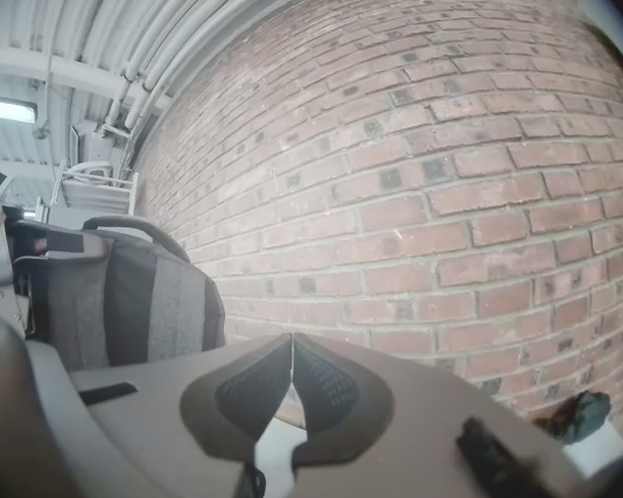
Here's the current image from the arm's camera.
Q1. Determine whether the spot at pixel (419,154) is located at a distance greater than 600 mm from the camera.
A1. No.

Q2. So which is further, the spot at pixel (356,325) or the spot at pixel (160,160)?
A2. The spot at pixel (160,160).

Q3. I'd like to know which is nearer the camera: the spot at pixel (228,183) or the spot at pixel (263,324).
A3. The spot at pixel (263,324).

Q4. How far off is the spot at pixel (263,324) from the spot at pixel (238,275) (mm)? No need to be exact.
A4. 150 mm.

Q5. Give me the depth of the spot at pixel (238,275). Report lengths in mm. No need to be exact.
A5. 462 mm.

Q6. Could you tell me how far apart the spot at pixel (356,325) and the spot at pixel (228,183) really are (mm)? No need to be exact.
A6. 521 mm.

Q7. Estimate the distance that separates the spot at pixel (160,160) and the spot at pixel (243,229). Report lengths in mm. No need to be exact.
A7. 1038 mm.

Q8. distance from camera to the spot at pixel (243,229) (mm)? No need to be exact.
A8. 455 mm.

